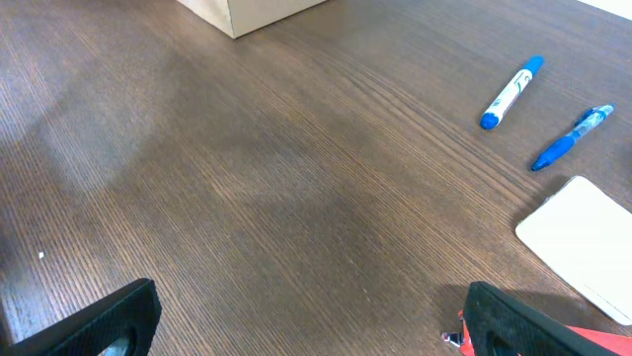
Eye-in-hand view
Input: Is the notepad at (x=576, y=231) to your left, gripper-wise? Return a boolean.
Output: False
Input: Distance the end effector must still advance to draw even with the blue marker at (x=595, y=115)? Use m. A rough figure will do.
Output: 0.23m.
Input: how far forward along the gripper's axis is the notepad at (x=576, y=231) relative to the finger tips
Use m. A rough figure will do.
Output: The notepad at (x=576, y=231): 0.12m.
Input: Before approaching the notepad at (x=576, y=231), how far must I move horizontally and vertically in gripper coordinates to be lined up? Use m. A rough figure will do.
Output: Go 0.18m right and 0.06m down.
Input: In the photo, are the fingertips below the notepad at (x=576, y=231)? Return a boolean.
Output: True.
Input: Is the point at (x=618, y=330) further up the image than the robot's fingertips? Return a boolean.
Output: False.
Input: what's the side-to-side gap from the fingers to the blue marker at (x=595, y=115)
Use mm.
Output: Best guess: 269mm right.
